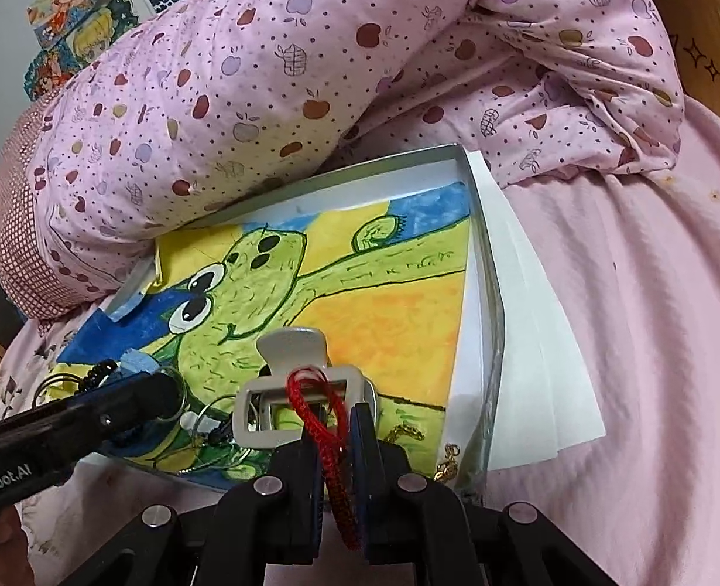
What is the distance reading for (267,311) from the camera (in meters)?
0.250

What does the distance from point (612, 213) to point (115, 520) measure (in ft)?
1.228

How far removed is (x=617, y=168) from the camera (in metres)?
0.197

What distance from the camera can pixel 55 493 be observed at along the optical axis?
0.185 m

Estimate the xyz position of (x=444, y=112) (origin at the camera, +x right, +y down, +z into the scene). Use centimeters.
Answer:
(7.5, -15.9, 28.3)

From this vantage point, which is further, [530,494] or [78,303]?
[78,303]

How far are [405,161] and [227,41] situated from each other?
173mm

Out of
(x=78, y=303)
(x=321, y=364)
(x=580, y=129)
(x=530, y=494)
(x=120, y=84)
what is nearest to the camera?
(x=530, y=494)

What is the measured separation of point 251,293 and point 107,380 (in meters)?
0.130

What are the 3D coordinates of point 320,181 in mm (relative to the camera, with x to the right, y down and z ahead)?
(-33, -97, 303)

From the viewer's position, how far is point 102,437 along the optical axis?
0.106m

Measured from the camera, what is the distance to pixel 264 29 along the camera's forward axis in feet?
0.648

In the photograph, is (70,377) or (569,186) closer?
(569,186)

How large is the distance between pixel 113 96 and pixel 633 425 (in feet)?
1.636

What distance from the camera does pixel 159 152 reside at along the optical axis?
0.266 m

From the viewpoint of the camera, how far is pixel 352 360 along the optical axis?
0.190 metres

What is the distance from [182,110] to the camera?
0.242m

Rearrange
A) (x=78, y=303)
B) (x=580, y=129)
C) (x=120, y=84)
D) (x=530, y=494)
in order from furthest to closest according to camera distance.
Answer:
(x=78, y=303), (x=120, y=84), (x=580, y=129), (x=530, y=494)

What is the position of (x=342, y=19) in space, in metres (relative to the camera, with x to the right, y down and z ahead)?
(-0.008, -0.183, 0.190)

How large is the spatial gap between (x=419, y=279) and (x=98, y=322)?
1.026 ft

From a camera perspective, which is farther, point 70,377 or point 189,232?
point 189,232

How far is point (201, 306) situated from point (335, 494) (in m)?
0.241

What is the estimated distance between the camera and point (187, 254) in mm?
362
